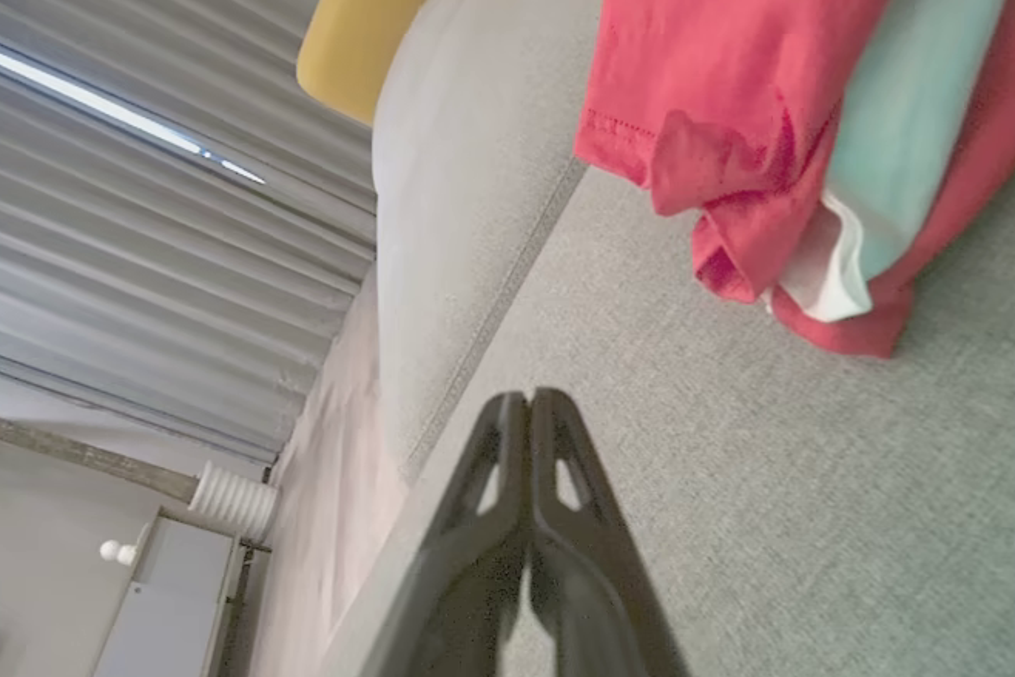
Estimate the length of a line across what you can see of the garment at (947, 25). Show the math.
True size ≈ 2.1 cm
Edge pixels: (888, 4), (990, 41)
Size in the image = √((990 - 888)² + (41 - 4)²) = 109 px
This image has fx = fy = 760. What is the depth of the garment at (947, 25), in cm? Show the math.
Depth = focal length × true size / size in the image = 760 × 2.1 / 109 = 14.6 cm
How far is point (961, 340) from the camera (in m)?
0.157
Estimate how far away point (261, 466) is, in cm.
418.0
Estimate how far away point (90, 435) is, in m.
3.674
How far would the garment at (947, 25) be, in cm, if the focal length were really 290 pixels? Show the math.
Depth = focal length × true size / size in the image = 290 × 2.1 / 109 = 5.6 cm
